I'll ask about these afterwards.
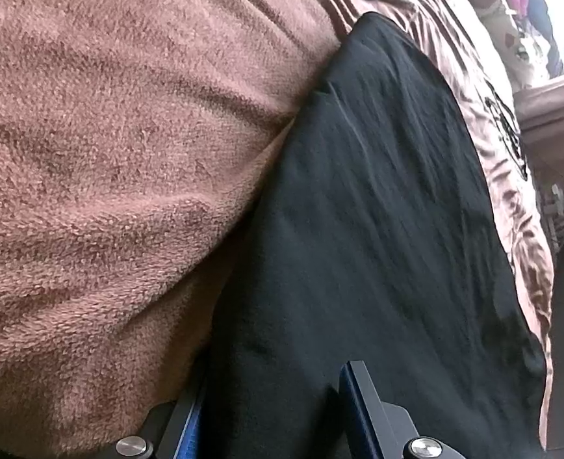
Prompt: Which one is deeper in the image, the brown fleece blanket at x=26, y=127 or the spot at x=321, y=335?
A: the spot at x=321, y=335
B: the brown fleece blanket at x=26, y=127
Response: A

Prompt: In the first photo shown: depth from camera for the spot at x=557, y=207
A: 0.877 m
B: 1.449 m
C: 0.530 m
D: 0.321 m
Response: B

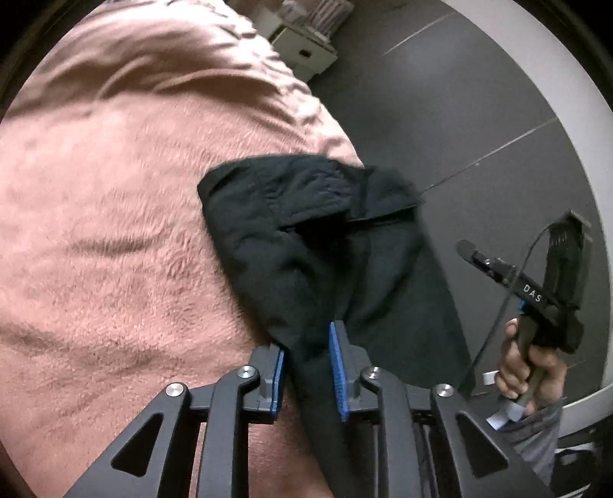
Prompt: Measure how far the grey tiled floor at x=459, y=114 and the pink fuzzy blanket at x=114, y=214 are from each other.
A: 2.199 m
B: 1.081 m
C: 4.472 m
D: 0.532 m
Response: B

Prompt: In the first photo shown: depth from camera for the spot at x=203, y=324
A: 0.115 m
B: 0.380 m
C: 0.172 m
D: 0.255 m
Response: A

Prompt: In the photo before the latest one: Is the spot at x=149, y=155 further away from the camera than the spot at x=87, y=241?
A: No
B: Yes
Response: B

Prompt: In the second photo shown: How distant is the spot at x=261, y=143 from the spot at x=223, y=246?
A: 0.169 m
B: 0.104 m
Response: B

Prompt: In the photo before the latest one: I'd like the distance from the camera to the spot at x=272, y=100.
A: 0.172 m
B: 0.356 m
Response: A

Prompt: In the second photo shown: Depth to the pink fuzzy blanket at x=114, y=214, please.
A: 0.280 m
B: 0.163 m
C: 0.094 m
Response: C

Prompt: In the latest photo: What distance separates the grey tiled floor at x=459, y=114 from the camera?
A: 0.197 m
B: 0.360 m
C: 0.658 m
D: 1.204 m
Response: C

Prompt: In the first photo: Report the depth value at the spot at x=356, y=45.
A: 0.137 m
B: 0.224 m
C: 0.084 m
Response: B

